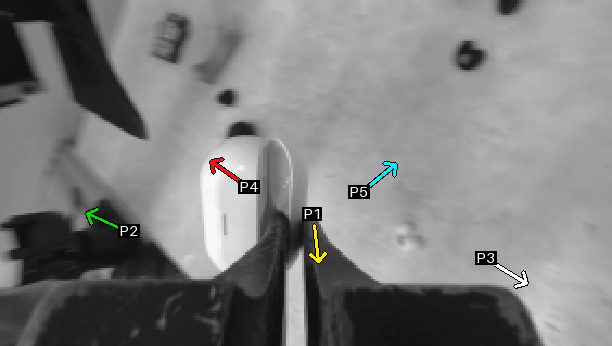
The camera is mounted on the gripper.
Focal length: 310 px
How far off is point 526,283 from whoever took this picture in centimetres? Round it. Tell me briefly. Approximately 25 cm.
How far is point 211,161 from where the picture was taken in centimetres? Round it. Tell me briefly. Somewhere near 13 cm.
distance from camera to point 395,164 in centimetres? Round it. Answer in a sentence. The depth is 31 cm.
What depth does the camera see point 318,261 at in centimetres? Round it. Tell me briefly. Around 9 cm.
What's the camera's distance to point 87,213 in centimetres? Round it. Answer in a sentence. Its depth is about 58 cm.
